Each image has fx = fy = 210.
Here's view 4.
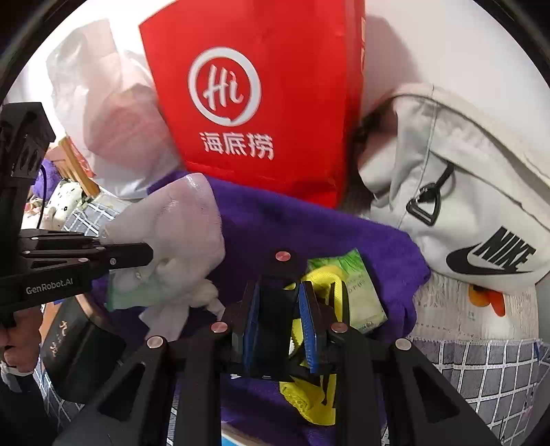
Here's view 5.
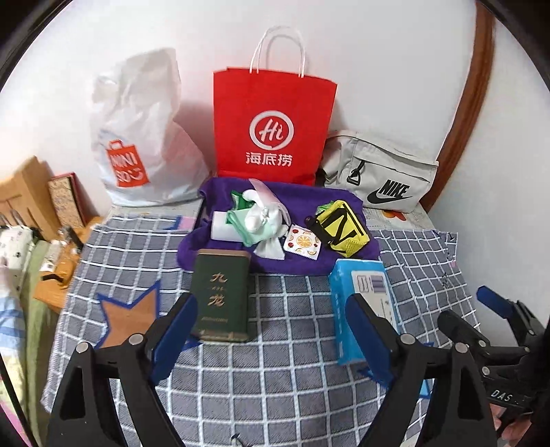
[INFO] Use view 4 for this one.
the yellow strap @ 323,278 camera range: 5 inches
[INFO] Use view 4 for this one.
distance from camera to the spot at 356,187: 11 inches
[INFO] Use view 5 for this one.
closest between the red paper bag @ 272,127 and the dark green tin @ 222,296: the dark green tin
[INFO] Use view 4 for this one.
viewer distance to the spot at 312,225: 9 inches
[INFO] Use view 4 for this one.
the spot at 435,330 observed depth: 6 inches
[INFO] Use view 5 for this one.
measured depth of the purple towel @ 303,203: 19 inches
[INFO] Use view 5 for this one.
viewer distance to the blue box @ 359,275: 12 inches
